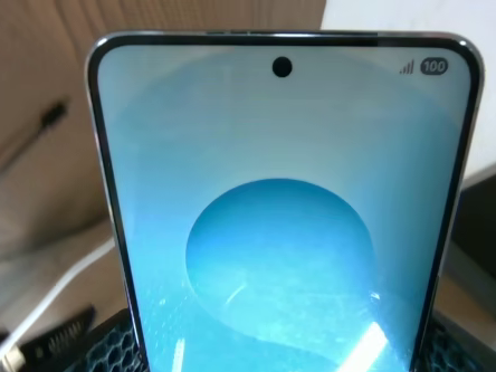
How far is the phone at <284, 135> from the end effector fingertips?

54 millimetres

